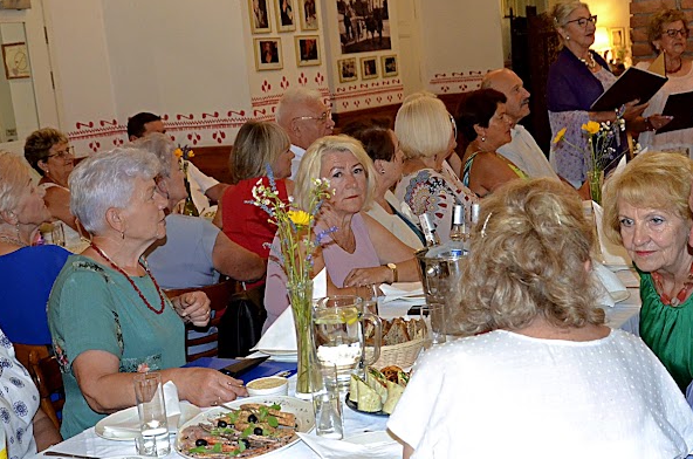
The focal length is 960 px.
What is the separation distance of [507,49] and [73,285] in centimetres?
956

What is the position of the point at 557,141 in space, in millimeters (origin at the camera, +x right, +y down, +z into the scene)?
(1247, -522, 5634)

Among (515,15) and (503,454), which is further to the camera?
(515,15)

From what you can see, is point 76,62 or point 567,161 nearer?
point 567,161

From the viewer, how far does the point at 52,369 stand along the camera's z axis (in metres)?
2.64

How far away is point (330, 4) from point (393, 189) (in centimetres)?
534

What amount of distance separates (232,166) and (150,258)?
1.00 m

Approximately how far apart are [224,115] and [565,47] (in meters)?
3.04

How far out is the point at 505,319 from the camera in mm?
1593

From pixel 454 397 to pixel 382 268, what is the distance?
6.64 feet

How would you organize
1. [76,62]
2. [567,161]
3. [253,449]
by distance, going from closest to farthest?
[253,449] → [567,161] → [76,62]

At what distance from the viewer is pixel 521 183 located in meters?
1.83

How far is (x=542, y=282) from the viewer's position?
1.58 meters

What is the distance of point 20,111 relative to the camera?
770cm

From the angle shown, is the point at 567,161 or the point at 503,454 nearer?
the point at 503,454

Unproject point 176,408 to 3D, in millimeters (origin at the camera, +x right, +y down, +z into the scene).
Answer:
(-375, 394, 2155)

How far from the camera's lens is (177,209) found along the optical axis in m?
5.31

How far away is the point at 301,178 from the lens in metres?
3.55

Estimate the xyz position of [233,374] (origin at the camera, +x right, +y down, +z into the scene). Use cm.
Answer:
(-30, 38, 258)

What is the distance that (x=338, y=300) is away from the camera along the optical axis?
2176mm

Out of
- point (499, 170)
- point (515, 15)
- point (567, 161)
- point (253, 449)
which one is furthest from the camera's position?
point (515, 15)

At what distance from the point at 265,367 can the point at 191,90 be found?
19.1 ft

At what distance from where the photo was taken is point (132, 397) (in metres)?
2.40
